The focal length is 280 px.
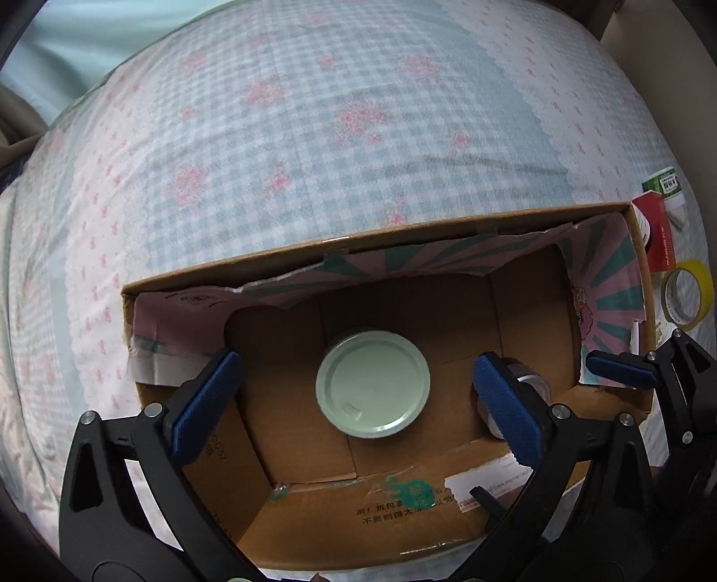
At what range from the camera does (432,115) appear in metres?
0.22

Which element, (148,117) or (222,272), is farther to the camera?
(148,117)

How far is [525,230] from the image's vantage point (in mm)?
123

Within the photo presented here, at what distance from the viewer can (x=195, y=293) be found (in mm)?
124

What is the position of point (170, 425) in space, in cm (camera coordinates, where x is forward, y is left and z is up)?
(6.0, 5.7, -4.6)

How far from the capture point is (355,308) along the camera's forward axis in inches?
7.64

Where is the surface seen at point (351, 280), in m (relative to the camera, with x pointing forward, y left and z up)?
(0.169, 0.004, -0.004)

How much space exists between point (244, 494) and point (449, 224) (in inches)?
8.20

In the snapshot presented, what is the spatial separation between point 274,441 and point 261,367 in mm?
63

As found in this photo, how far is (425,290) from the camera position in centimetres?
19.6

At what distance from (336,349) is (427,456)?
0.12m

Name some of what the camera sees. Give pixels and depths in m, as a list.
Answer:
- green-lidded jar (373,384): 0.154 m

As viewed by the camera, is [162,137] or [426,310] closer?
[426,310]

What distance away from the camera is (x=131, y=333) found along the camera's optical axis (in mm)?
99

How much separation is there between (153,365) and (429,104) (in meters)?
0.29

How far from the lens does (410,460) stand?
0.18 m

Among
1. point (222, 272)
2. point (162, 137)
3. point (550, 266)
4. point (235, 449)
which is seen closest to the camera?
point (222, 272)

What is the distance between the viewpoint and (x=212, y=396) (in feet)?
0.28
